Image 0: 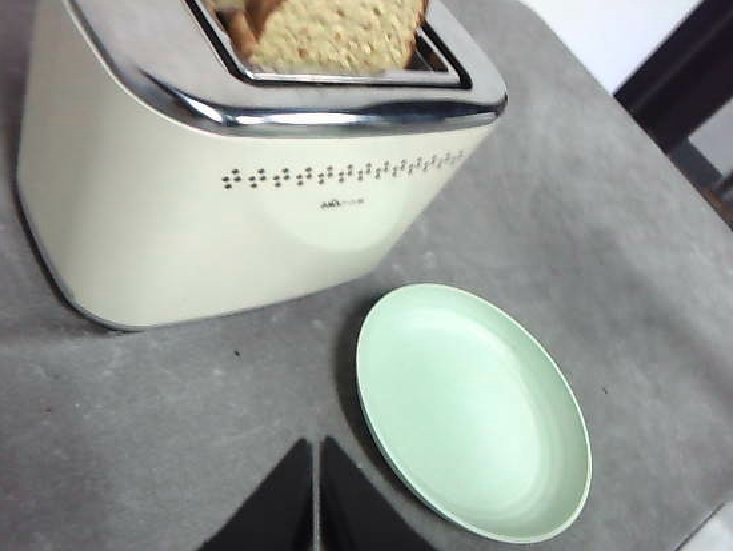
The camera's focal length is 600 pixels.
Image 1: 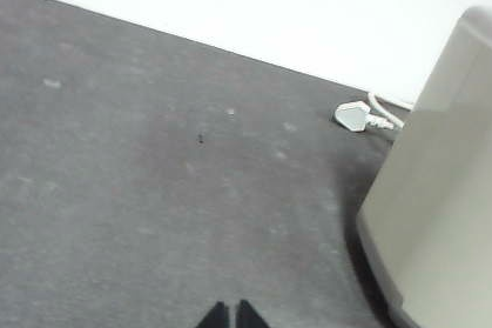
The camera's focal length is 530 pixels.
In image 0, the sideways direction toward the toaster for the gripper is left.
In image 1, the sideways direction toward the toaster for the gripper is right.
